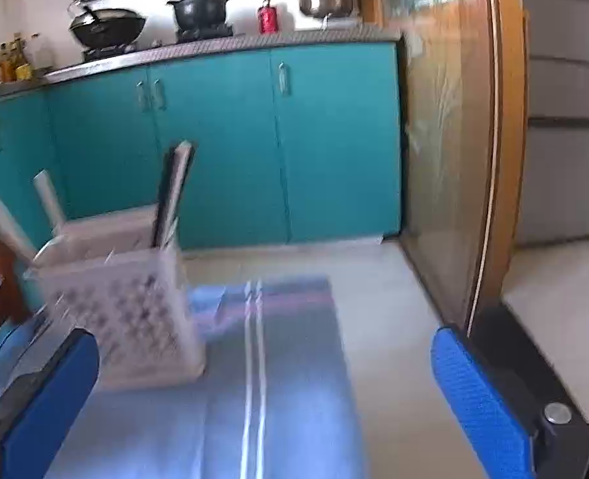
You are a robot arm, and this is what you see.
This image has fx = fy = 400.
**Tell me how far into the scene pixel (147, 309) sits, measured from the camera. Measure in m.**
0.344 m

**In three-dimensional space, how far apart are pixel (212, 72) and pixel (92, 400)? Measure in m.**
1.106 m

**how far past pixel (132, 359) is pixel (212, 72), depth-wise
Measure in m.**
0.835 m

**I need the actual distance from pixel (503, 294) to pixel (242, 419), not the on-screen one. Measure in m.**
1.077 m

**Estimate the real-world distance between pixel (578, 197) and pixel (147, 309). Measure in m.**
1.543 m

